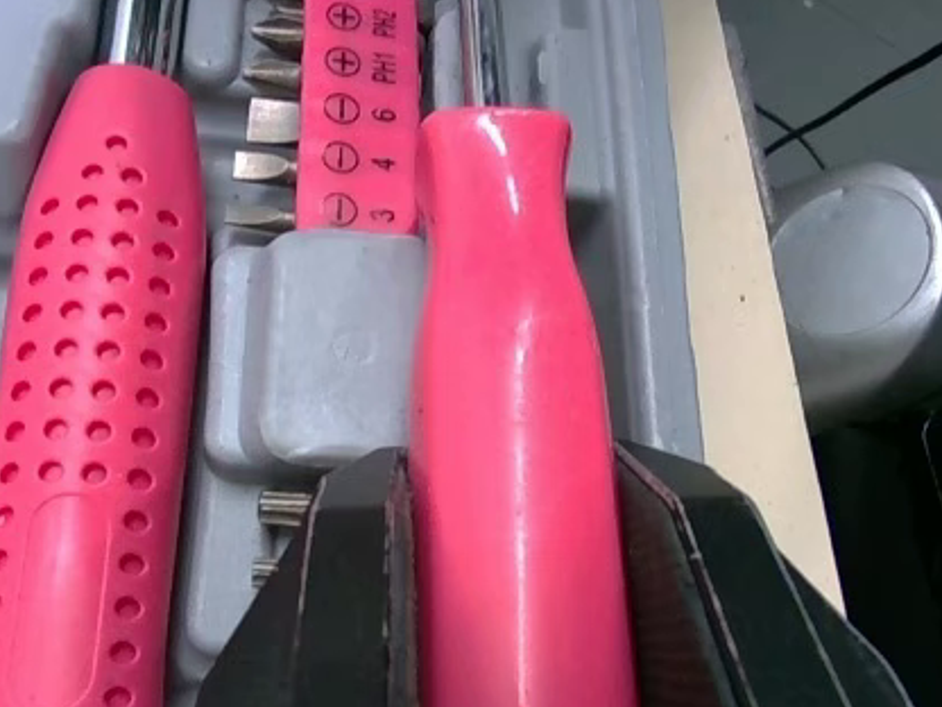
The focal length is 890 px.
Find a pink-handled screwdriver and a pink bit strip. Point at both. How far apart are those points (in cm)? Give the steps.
Pink-handled screwdriver: pixel (506, 329), depth: about 8.7 cm
Pink bit strip: pixel (358, 91), depth: about 11.9 cm
Offset across the image: about 4.1 cm
Depth offset = 11.9 - 8.7 = 3.2 cm
Straight-line distance = sqrt(offset across the image^2 + depth offset^2) = sqrt(4.1^2 + 3.2^2) = 5.2 cm
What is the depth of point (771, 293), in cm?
14.1
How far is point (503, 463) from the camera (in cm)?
8.0
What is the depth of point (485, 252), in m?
0.093
